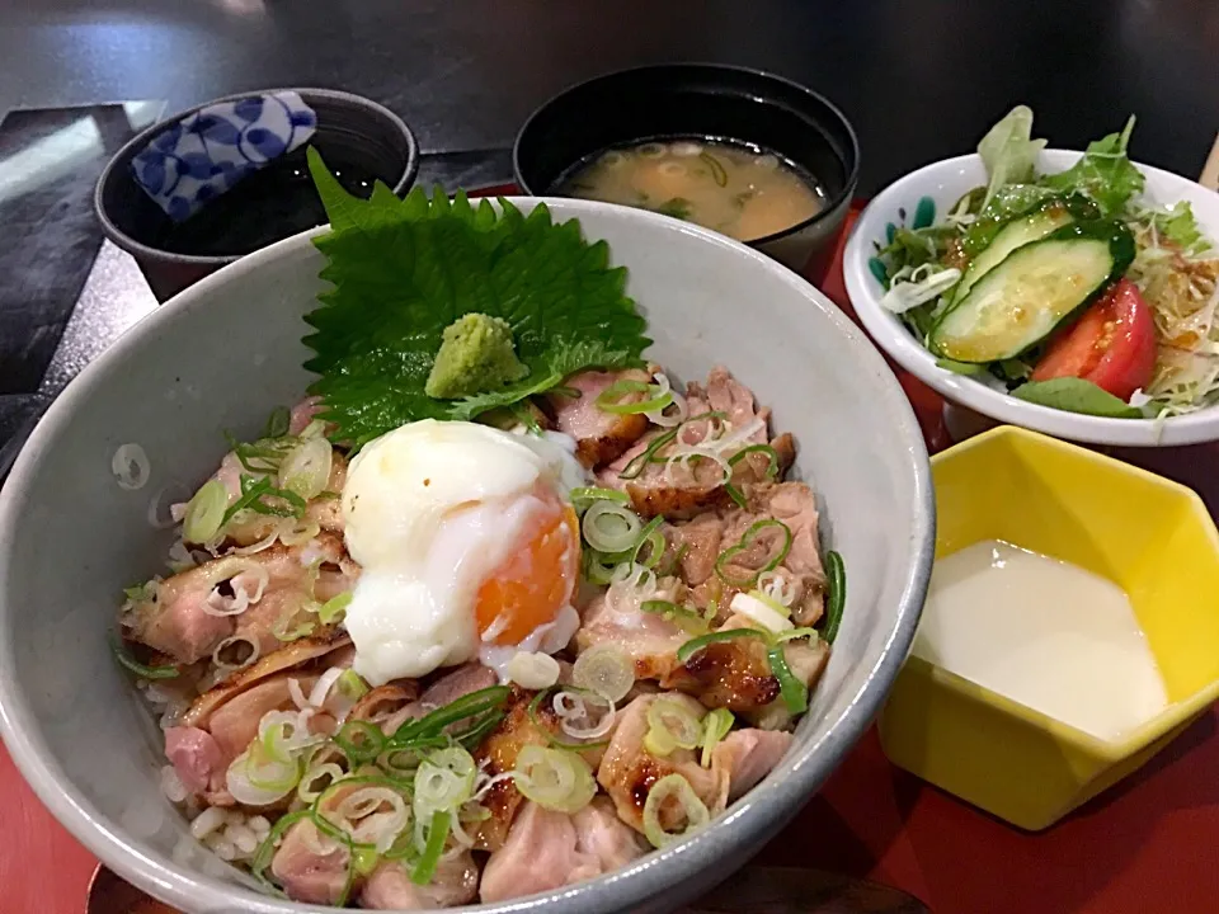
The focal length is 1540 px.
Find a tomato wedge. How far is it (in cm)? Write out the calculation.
Position in the image: (1106, 344)
Edges: (1034, 380), (1151, 314)
Size in the image = √((1151 − 1034)² + (380 − 314)²) = 134 px
Real size ≈ 3.5 cm
Distance from the camera = focal length × real size / size in the image = 1540 × 3.5 / 134 = 40.2 cm
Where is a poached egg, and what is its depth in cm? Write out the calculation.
Position in the image: (461, 549)
Edges: (398, 678), (509, 432)
Size in the image = √((509 − 398)² + (678 − 432)²) = 270 px
Real size ≈ 5.4 cm
Distance from the camera = focal length × real size / size in the image = 1540 × 5.4 / 270 = 30.8 cm
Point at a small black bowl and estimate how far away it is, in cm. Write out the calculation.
Position in the image: (701, 117)
Edges: (533, 112), (859, 158)
Size in the image = √((859 − 533)² + (158 − 112)²) = 329 px
Real size ≈ 9.9 cm
Distance from the camera = focal length × real size / size in the image = 1540 × 9.9 / 329 = 46.3 cm
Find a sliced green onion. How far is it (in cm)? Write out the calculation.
Position in the image: (451, 715)
Edges: (379, 753), (511, 689)
Size in the image = √((511 − 379)² + (753 − 689)²) = 147 px
Real size ≈ 2.8 cm
Distance from the camera = focal length × real size / size in the image = 1540 × 2.8 / 147 = 29.3 cm
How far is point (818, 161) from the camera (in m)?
0.456
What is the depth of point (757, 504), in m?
0.326
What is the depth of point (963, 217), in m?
0.451
